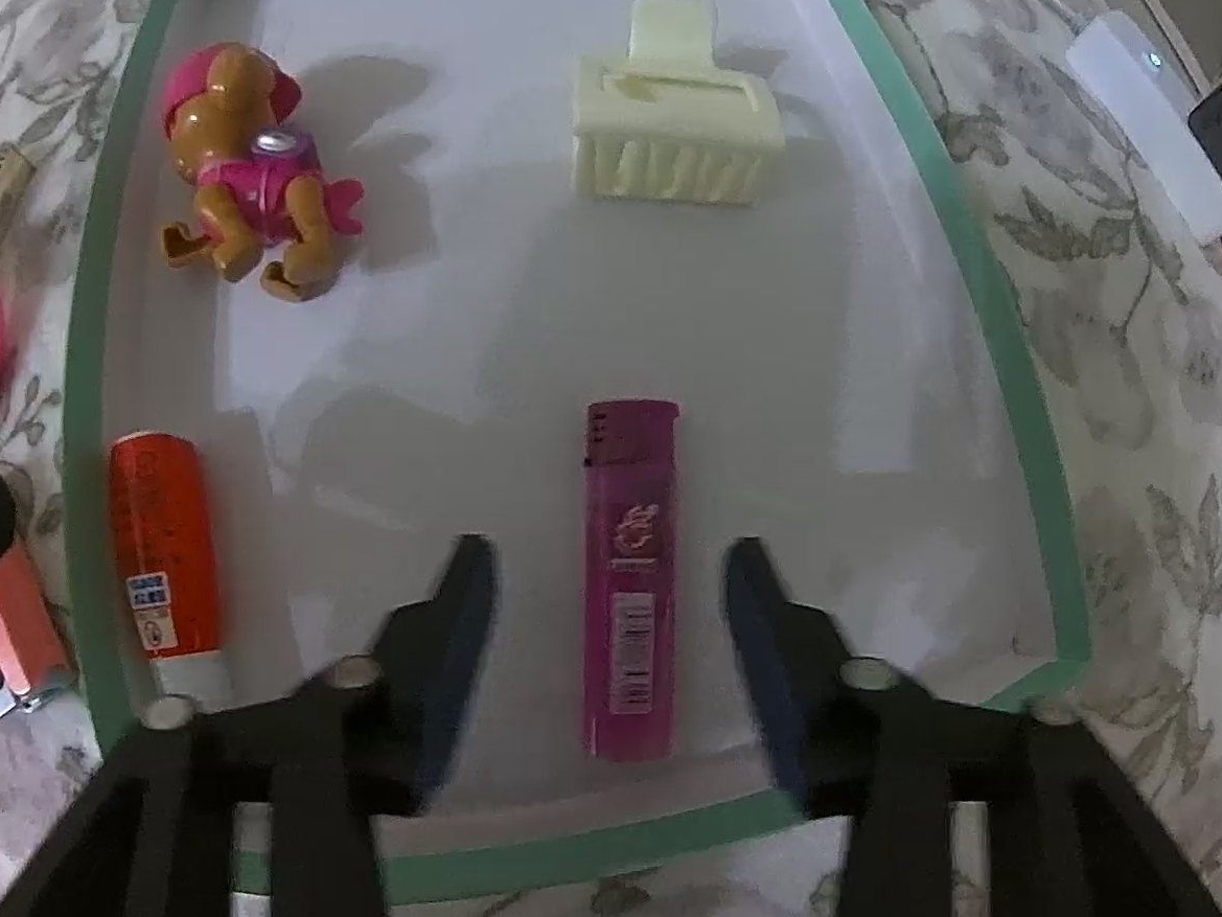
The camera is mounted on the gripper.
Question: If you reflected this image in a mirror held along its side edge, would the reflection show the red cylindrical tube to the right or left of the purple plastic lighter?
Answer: Right.

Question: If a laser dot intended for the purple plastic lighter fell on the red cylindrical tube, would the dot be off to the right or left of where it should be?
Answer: Left.

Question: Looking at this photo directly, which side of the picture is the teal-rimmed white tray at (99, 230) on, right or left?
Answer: Left.

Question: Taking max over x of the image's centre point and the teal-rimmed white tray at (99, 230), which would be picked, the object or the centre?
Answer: The centre.

